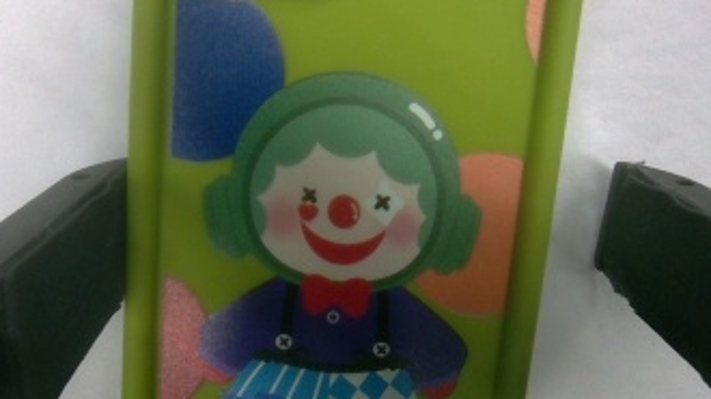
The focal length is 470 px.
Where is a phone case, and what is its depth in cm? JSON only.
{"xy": [352, 72], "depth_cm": 8.1}
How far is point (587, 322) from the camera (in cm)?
10.0
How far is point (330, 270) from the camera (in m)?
0.086
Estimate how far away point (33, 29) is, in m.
0.092
